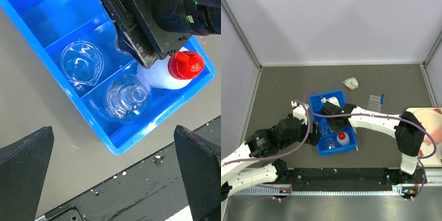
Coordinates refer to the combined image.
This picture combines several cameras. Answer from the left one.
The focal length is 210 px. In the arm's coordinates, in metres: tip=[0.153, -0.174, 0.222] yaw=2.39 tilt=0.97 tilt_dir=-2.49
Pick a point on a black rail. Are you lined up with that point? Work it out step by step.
Black rail: pixel (162, 191)
Spot straight below the gripper: (90, 126)
Offset right in the picture ≈ 0.141 m
Offset up in the picture ≈ -0.119 m
Picture right, in the arm's axes = (cos(yaw), sin(yaw)) = (cos(2.39), sin(2.39)) = (-0.731, 0.683)
Picture up, in the arm's axes = (-sin(yaw), cos(yaw)) = (-0.683, -0.731)
Move = offset right × picture right + offset up × picture up = 0.141 × (-0.731, 0.683) + (-0.119) × (-0.683, -0.731) = (-0.022, 0.183) m
New position = tip + move = (0.153, -0.174) + (-0.022, 0.183) = (0.131, 0.009) m
Distance to move = √((-0.022)² + 0.183²) = 0.184 m
Lined up (within 0.02 m)? 0.184 ≥ 0.02, so no
